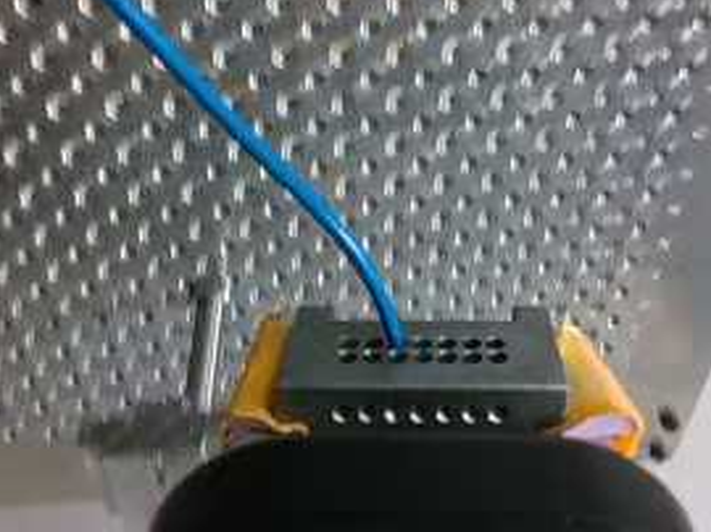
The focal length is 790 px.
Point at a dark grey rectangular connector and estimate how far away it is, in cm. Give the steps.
Pixel: (475, 380)
Edge pixels: (283, 371), (562, 371)
Size in pixels = 562 − 283 = 279 px
True size ≈ 4.1 cm
Distance = focal length × true size ÷ size in pixels = 790 × 4.1 ÷ 279 = 11.6 cm
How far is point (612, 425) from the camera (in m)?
0.12
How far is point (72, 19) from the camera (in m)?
0.26
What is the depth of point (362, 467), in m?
0.08
